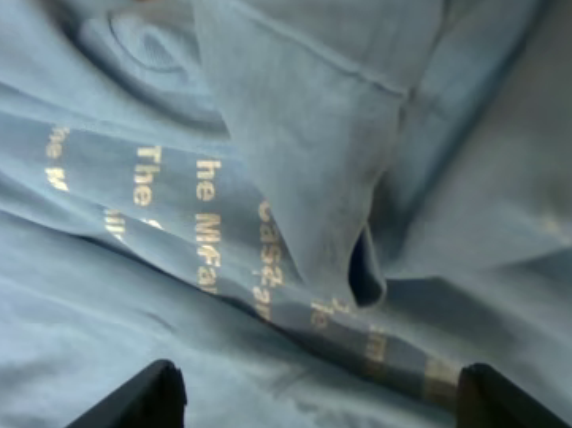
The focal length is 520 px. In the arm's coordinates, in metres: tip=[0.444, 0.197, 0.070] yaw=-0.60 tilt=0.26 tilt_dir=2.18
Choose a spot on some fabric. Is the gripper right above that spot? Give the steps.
Fabric: pixel (427, 152)
Spot straight below the gripper: (372, 245)
Offset right in the image ≈ 0.015 m
Offset up in the image ≈ 0.033 m
Image right, in the arm's axes = (cos(yaw), sin(yaw)) = (cos(-0.60), sin(-0.60)) = (0.825, -0.565)
Image up, in the arm's axes = (-sin(yaw), cos(yaw)) = (0.565, 0.825)
Move = offset right × image right + offset up × image up = 0.015 × (0.825, -0.565) + 0.033 × (0.565, 0.825) = (0.031, 0.019) m
New position = tip + move = (0.444, 0.197) + (0.031, 0.019) = (0.475, 0.216) m
Distance to move = √(0.031² + 0.019²) = 0.036 m
Lined up (within 0.02 m)? 0.036 ≥ 0.02, so no
